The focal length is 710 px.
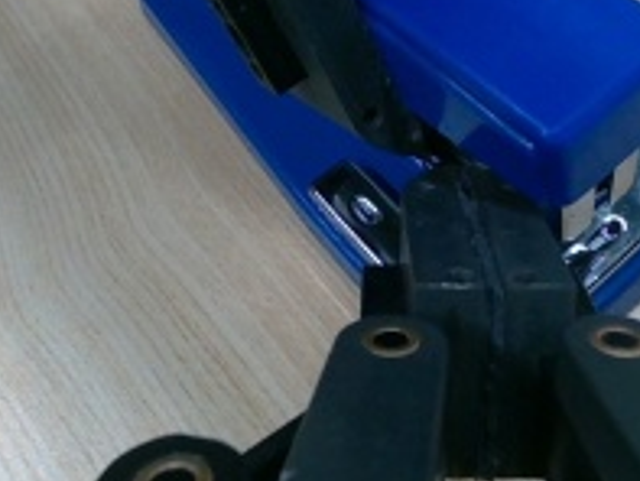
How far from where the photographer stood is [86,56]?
0.175 metres

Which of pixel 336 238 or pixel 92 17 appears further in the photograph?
pixel 92 17

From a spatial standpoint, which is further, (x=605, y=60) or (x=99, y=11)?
(x=99, y=11)

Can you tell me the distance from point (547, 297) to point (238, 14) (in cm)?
5.5

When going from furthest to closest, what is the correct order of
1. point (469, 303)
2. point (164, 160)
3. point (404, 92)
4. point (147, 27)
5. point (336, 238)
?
point (147, 27) → point (164, 160) → point (336, 238) → point (404, 92) → point (469, 303)

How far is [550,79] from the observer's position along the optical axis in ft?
0.241

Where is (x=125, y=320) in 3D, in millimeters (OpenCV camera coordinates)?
(-36, 15, 139)

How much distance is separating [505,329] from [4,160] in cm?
13.5

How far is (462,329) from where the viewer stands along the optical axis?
0.213 ft

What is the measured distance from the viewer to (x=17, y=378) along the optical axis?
138mm

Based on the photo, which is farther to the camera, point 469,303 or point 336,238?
point 336,238

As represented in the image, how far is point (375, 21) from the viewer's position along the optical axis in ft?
0.288

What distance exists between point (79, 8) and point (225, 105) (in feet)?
0.210

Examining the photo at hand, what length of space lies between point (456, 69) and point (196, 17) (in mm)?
96

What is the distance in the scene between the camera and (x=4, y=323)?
0.145 meters

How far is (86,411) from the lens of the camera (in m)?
0.132

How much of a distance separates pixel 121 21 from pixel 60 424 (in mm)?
98

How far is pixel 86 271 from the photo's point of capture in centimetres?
14.6

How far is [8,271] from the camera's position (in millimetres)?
150

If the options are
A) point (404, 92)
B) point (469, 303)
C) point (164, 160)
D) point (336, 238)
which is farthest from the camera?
point (164, 160)

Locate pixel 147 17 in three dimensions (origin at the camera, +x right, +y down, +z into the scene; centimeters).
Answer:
(-4.2, -5.5, 17.5)

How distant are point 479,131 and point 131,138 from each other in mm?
100

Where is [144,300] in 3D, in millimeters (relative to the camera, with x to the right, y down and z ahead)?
(-33, 11, 140)
